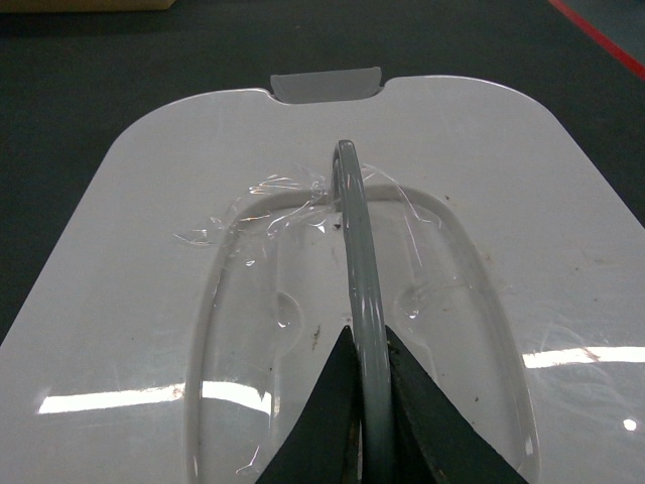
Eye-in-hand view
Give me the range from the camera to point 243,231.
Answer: about 16.1 cm
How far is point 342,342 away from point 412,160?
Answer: about 11.9 cm
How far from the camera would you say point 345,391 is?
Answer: about 7.3 cm
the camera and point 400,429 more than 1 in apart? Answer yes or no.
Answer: yes
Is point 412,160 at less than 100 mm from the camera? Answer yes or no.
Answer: no
